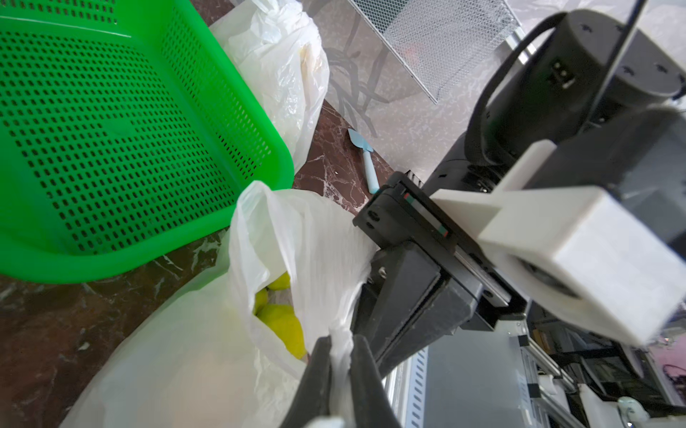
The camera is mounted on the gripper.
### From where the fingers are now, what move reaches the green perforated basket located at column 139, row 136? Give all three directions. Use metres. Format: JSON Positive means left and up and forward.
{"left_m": 0.262, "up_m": 0.031, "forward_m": 0.258}

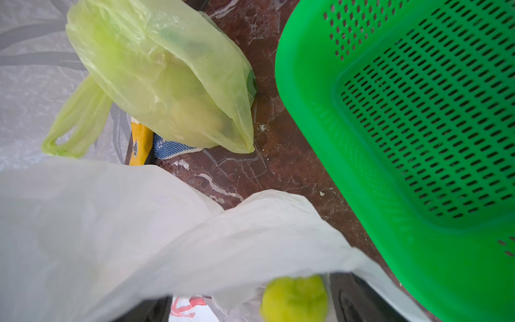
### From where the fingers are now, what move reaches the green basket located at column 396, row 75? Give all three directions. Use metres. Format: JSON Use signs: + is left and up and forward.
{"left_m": -0.158, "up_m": 0.079, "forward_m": 0.157}

